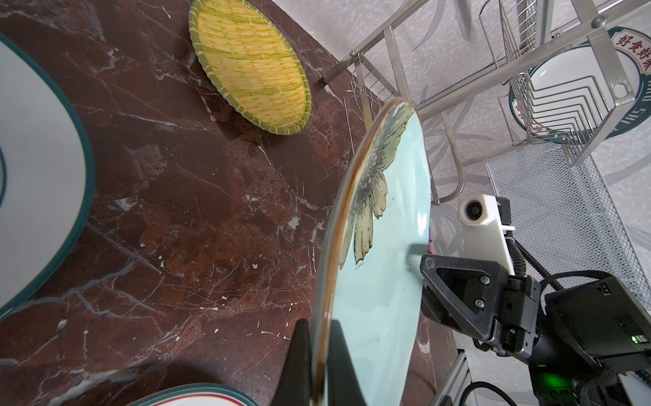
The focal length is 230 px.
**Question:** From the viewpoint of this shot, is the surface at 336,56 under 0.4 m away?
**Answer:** no

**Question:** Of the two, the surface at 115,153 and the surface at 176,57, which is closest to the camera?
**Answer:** The surface at 115,153 is nearer the lens.

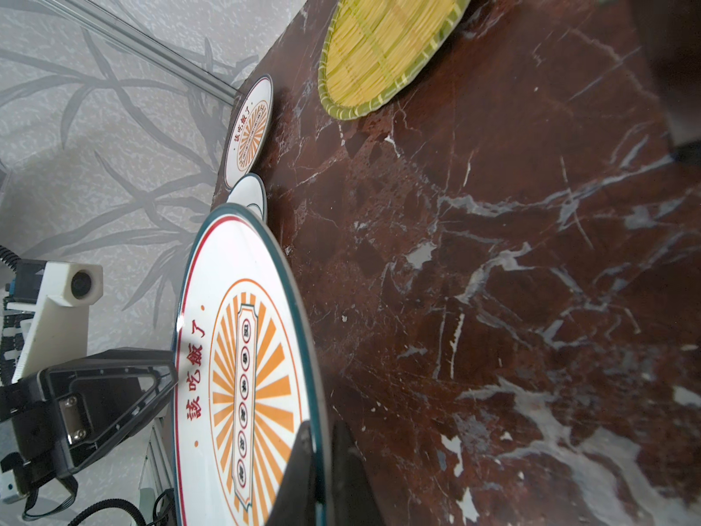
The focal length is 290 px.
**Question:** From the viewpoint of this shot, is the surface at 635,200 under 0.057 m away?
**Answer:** no

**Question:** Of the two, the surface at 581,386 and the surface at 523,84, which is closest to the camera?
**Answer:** The surface at 581,386 is nearer the lens.

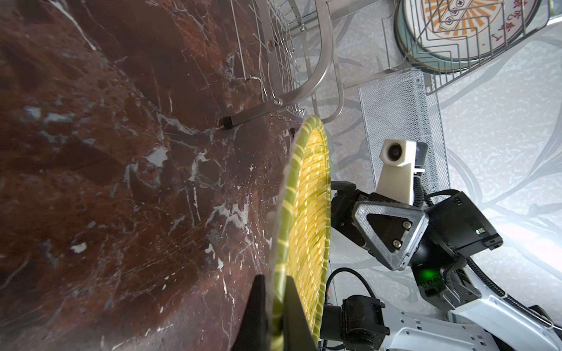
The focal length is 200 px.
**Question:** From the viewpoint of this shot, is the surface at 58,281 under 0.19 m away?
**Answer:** yes

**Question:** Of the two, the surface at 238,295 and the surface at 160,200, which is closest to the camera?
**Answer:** The surface at 160,200 is nearer the lens.

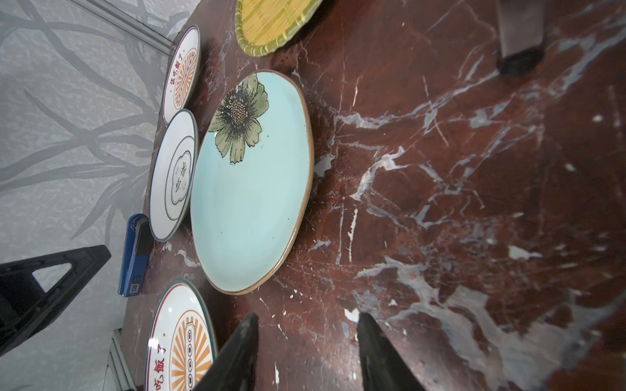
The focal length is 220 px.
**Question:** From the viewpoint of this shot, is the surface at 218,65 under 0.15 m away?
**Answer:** no

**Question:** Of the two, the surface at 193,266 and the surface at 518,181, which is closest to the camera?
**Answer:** The surface at 518,181 is nearer the lens.

